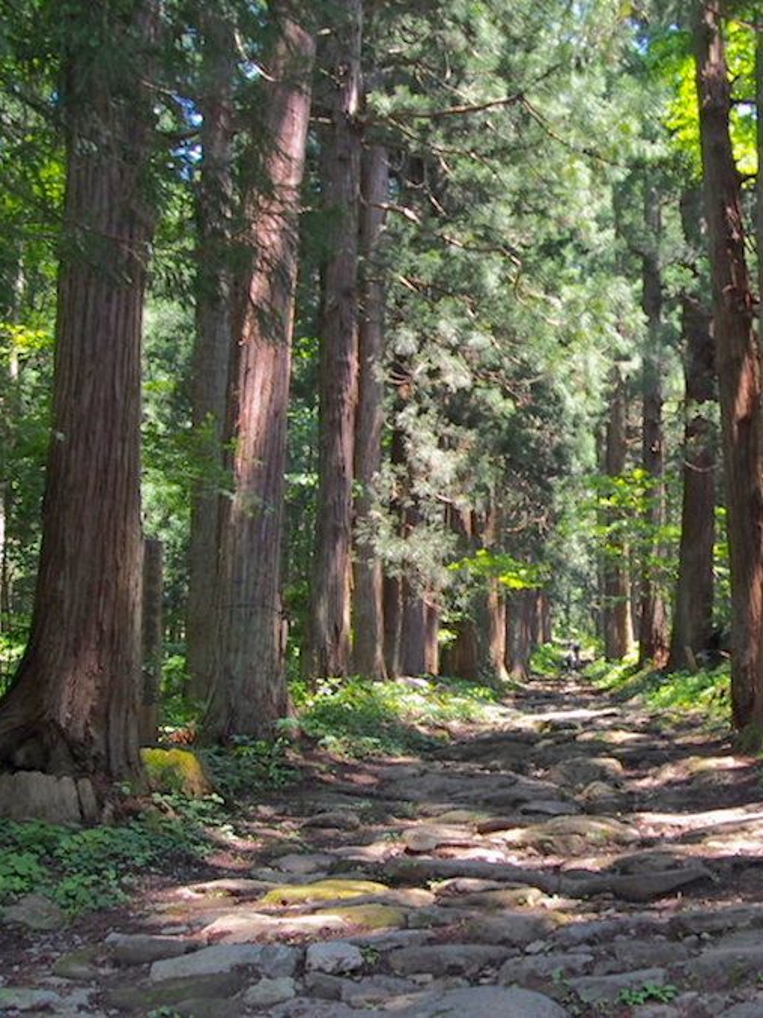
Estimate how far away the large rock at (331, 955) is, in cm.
438.7
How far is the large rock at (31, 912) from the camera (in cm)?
520.7
